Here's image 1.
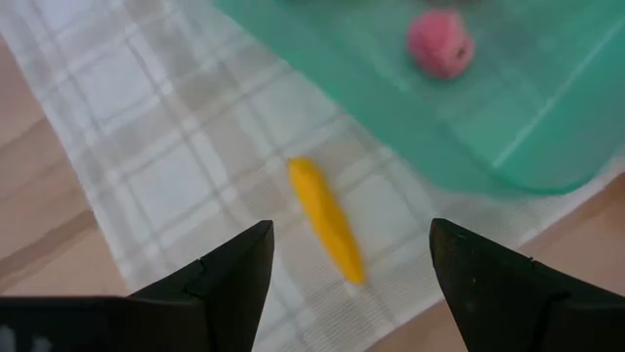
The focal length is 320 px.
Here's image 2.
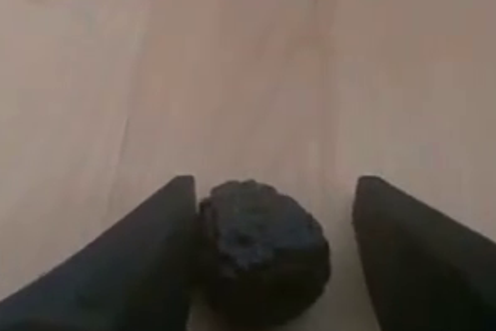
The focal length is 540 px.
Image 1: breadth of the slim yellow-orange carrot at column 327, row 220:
1.7cm
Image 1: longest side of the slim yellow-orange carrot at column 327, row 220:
6.8cm
